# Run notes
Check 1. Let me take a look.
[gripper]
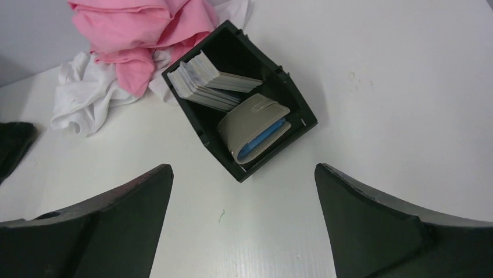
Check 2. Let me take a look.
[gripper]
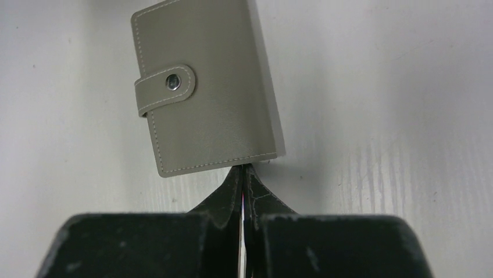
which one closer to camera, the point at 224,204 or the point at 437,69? The point at 224,204 is closer.
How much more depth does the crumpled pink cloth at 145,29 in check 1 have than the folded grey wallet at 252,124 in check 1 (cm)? The crumpled pink cloth at 145,29 in check 1 is 8.1 cm farther back.
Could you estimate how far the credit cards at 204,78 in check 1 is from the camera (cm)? I'd say 31.9 cm.
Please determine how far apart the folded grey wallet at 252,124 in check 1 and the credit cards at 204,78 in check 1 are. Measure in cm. approx 9.1 cm
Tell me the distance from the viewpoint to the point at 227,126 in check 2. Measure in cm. Its depth is about 13.3 cm.
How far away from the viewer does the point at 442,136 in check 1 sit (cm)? Somewhere near 27.0 cm.
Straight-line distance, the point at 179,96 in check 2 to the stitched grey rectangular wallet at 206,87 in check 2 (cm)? approx 1.6 cm
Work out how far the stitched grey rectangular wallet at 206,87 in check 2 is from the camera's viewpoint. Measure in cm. It's 13.5 cm away.
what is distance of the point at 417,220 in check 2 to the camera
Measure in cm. Looks like 12.6 cm.
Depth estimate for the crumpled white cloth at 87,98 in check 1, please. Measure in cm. Roughly 40.9 cm from the viewpoint.
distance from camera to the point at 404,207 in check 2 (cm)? It's about 12.8 cm away.
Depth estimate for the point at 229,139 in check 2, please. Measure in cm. The camera is 13.3 cm from the point at 229,139 in check 2.
